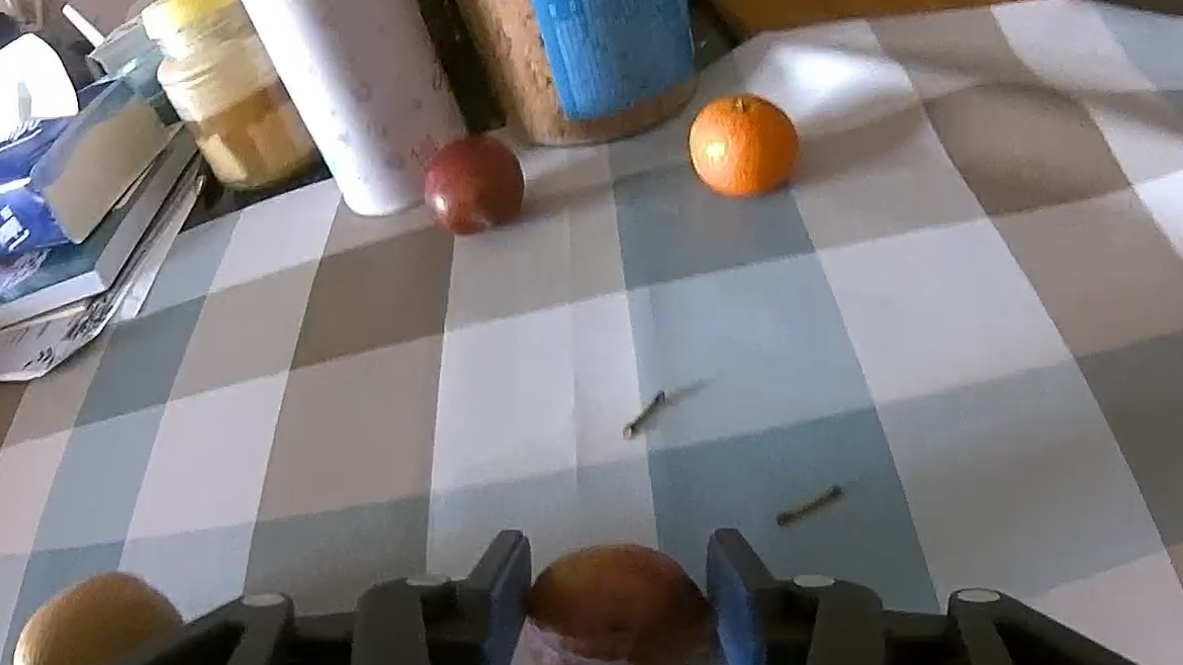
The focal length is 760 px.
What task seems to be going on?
The gripper seems to be picking up or holding a round, fruit-like object above a checked cloth.
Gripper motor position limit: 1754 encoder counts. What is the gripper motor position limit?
1754 encoder counts
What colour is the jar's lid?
Yellow
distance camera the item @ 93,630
~0.154 metres.
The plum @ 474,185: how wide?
~0.038 metres.
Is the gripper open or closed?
The gripper is partly open, with a round reddish object between its fingers.
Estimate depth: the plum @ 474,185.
~0.264 metres.
